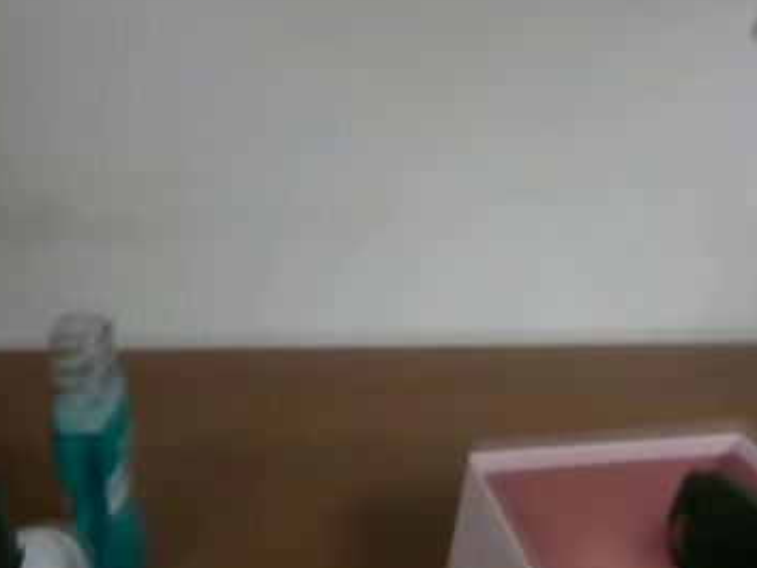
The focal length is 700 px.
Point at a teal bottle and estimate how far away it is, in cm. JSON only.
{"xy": [91, 425], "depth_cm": 35.3}
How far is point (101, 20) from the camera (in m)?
0.551
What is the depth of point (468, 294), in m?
0.703
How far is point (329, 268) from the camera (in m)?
0.671
